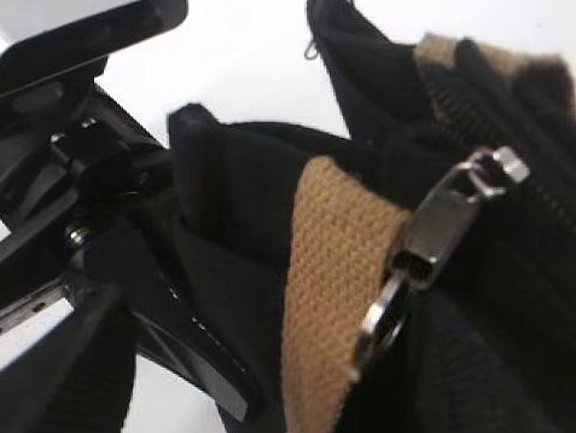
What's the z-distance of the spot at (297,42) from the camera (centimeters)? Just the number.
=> 48.3
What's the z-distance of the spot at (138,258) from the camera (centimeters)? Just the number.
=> 19.2
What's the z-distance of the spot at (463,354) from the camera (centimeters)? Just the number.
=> 8.9
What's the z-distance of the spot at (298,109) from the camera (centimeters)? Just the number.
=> 42.5
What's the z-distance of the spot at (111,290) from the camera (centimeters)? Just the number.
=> 11.5
